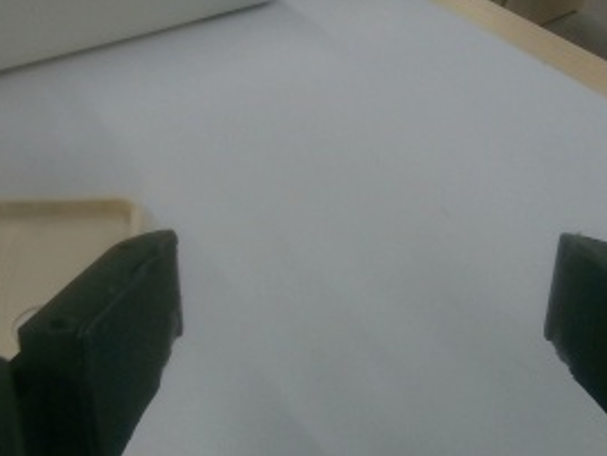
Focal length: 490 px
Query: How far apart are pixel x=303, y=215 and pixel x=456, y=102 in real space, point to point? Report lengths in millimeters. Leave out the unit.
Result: 149
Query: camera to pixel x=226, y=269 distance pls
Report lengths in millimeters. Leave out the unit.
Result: 226
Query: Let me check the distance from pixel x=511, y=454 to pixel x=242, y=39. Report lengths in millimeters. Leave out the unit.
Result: 309
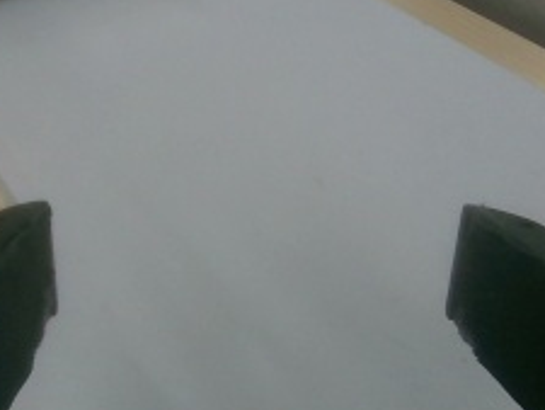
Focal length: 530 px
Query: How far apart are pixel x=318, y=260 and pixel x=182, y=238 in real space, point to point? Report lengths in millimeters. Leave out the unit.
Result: 60
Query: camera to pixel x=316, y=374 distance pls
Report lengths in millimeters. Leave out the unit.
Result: 202
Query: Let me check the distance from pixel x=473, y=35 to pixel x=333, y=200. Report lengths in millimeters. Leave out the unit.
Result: 255
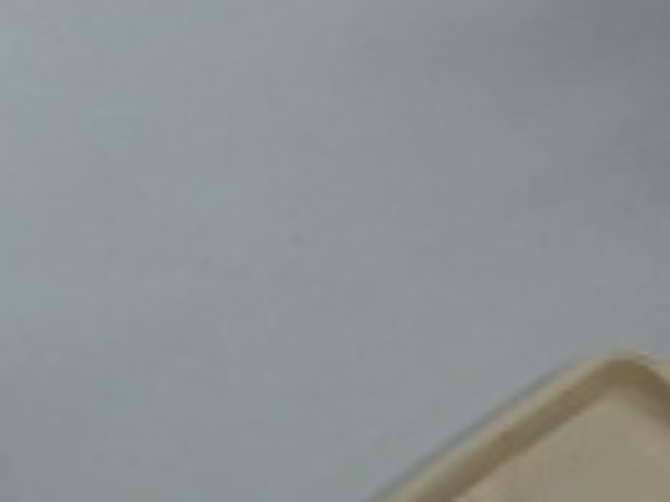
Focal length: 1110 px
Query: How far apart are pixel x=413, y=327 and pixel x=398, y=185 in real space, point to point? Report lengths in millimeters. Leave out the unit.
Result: 56
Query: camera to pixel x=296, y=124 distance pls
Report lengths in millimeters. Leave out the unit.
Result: 343
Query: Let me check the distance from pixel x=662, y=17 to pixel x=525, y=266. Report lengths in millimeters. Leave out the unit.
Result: 156
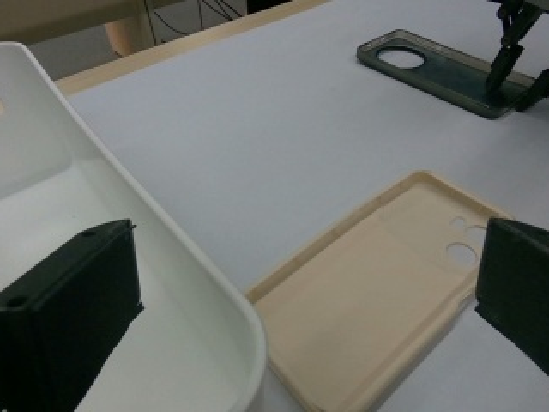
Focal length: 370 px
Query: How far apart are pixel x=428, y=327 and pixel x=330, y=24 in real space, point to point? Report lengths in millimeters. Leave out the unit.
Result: 426
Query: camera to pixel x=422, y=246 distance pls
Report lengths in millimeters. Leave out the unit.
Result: 230
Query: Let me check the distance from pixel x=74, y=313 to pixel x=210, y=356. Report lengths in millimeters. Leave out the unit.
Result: 132
